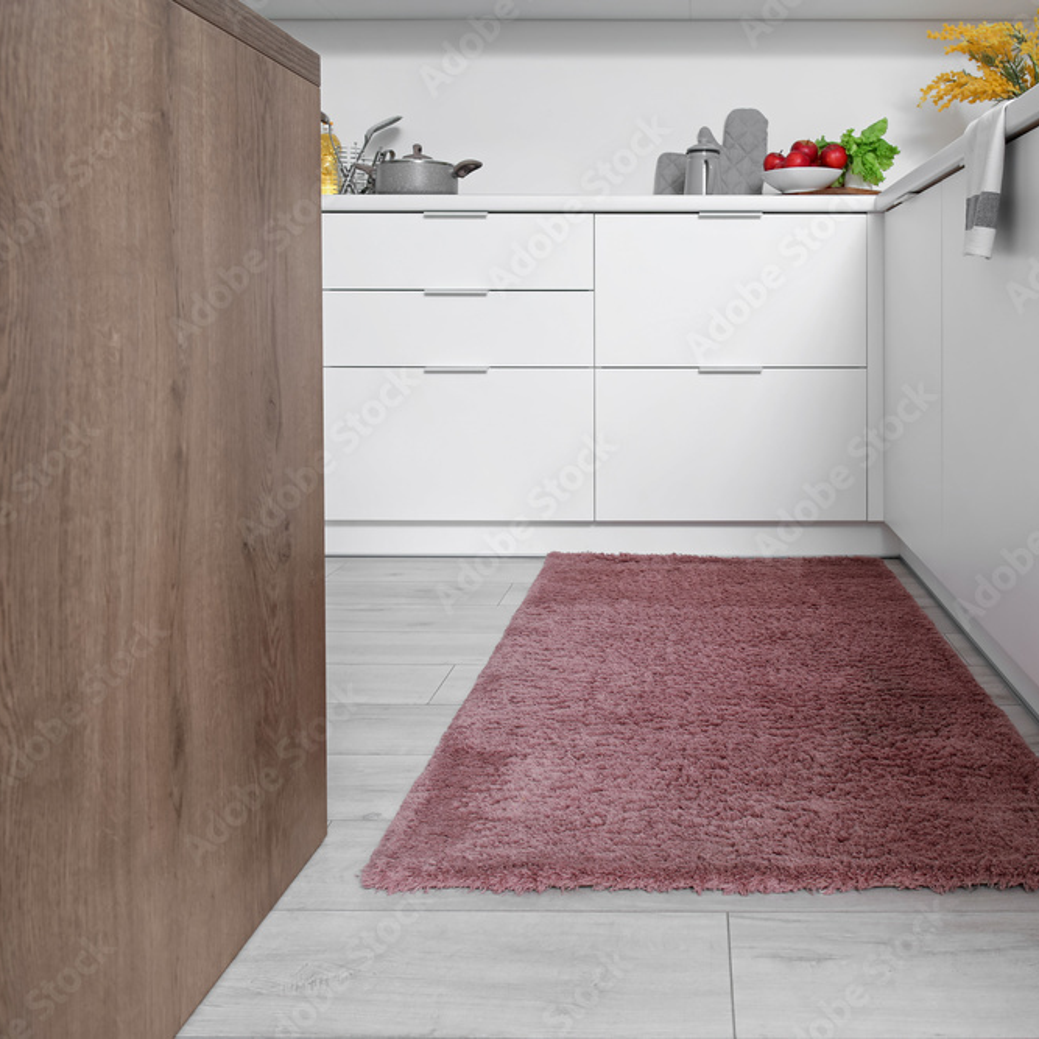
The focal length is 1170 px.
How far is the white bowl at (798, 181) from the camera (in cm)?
322.1
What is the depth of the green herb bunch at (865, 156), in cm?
333.0
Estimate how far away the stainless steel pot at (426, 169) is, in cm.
320.9
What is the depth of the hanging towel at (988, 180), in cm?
172.6
